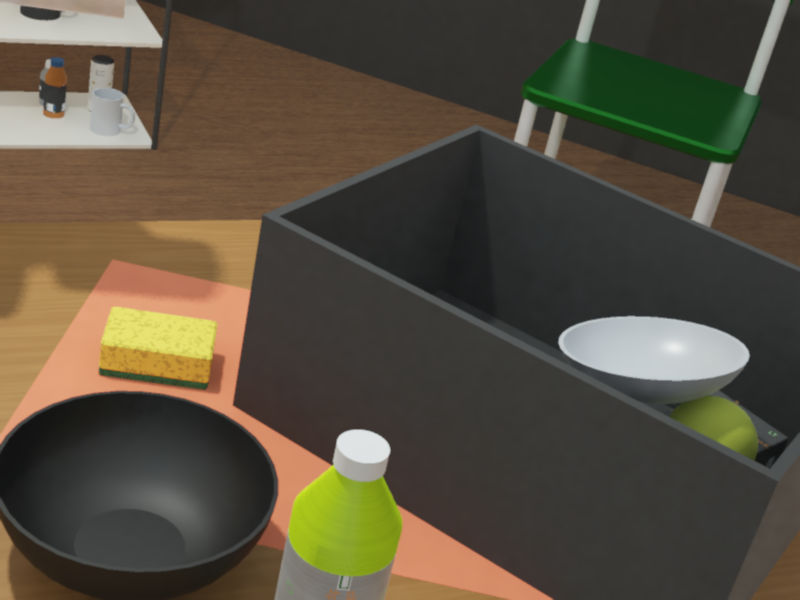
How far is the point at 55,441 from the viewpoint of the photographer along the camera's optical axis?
2.865ft

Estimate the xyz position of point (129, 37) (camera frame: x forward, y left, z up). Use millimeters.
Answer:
(2890, 604, 586)

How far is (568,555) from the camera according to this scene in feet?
2.866

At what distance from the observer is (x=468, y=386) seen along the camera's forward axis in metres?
0.875

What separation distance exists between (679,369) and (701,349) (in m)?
0.023

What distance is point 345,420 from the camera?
95.1 centimetres

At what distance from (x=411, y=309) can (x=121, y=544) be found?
9.75 inches

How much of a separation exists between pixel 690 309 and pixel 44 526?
555 millimetres

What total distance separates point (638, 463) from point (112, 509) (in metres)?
0.354

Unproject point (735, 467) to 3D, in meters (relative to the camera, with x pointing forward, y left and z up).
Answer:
(0.779, -0.202, -0.101)

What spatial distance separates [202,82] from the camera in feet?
11.244

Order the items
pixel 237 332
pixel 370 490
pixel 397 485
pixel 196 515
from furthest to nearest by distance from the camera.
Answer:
pixel 237 332 → pixel 397 485 → pixel 196 515 → pixel 370 490

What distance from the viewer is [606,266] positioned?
1.122 metres

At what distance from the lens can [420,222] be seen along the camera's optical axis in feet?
3.715

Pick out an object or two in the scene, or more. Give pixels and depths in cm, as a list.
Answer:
- bottle (343,528): 72.0 cm

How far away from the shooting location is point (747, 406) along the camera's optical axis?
3.574ft

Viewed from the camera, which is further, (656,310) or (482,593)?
(656,310)

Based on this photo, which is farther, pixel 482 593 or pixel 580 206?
pixel 580 206
